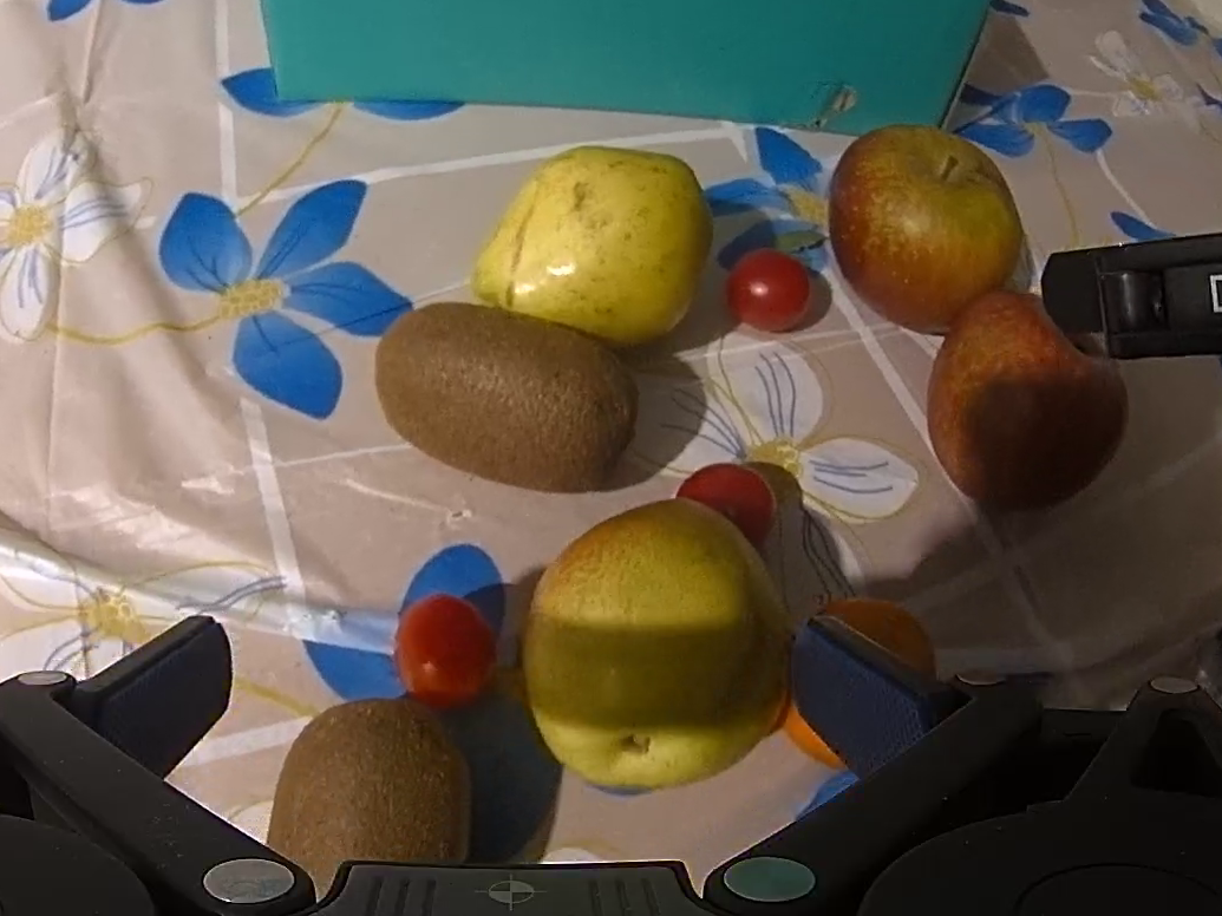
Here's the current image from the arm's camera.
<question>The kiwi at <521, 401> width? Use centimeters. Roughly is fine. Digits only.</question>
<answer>4</answer>
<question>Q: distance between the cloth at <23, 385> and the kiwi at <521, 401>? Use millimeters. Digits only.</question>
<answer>169</answer>
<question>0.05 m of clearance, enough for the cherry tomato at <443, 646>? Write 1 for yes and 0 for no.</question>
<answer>1</answer>
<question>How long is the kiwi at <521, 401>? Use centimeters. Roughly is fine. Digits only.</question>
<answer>7</answer>
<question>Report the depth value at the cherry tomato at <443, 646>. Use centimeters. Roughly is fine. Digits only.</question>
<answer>20</answer>
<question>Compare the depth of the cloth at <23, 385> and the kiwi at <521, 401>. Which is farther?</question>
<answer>cloth</answer>
